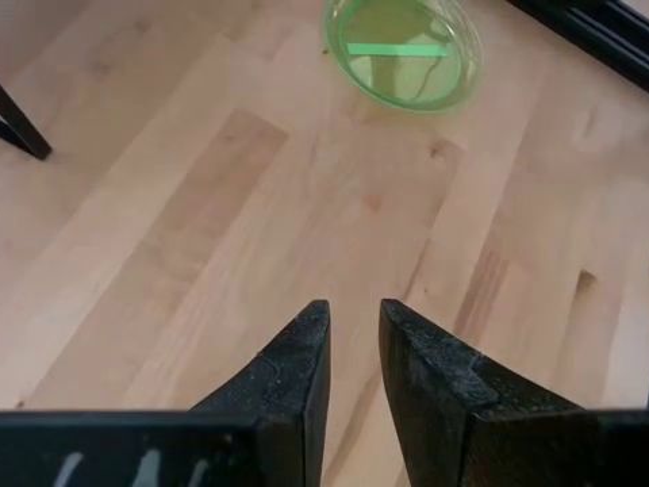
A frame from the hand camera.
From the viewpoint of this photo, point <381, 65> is 15.8 inches away.
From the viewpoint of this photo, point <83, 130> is 12.3 inches away.
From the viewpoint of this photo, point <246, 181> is 13.1 inches away.
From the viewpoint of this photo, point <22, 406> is 9.9 inches away.
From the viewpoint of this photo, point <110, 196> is 11.9 inches away.
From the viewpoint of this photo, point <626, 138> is 18.1 inches away.
